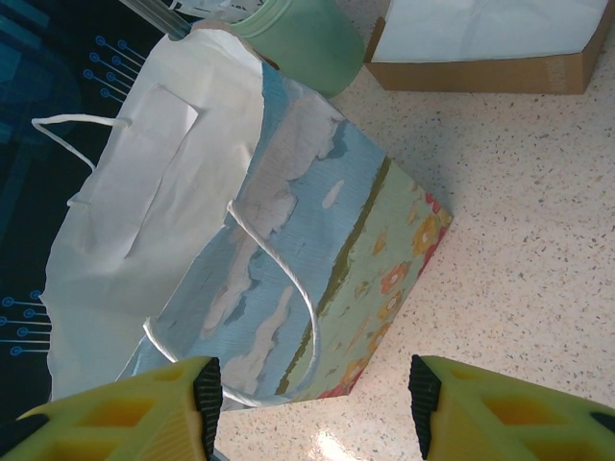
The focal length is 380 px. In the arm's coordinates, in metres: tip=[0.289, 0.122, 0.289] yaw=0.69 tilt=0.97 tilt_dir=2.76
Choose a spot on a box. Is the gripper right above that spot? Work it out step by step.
Box: pixel (562, 74)
Going straight down, the gripper lands at: (509, 370)
Offset right in the picture ≈ 0.086 m
Offset up in the picture ≈ 0.231 m
Picture right, in the arm's axes = (cos(yaw), sin(yaw)) = (cos(0.69), sin(0.69)) = (0.771, 0.637)
Picture up, in the arm's axes = (-sin(yaw), cos(yaw)) = (-0.637, 0.771)
Move = offset right × picture right + offset up × picture up = 0.086 × (0.771, 0.637) + 0.231 × (-0.637, 0.771) = (-0.081, 0.233) m
New position = tip + move = (0.289, 0.122) + (-0.081, 0.233) = (0.208, 0.355) m
Distance to move = √((-0.081)² + 0.233²) = 0.247 m
Lined up (within 0.02 m)? 0.247 ≥ 0.02, so no
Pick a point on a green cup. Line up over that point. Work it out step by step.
Green cup: pixel (306, 36)
Going straight down, the gripper lands at: (509, 370)
Offset right in the picture ≈ -0.130 m
Offset up in the picture ≈ 0.354 m
Picture right, in the arm's axes = (cos(yaw), sin(yaw)) = (cos(0.69), sin(0.69)) = (0.771, 0.637)
Picture up, in the arm's axes = (-sin(yaw), cos(yaw)) = (-0.637, 0.771)
Move = offset right × picture right + offset up × picture up = -0.130 × (0.771, 0.637) + 0.354 × (-0.637, 0.771) = (-0.326, 0.190) m
New position = tip + move = (0.289, 0.122) + (-0.326, 0.190) = (-0.037, 0.312) m
Distance to move = √((-0.326)² + 0.190²) = 0.377 m
Lined up before the move (within 0.02 m)? 0.377 ≥ 0.02, so no
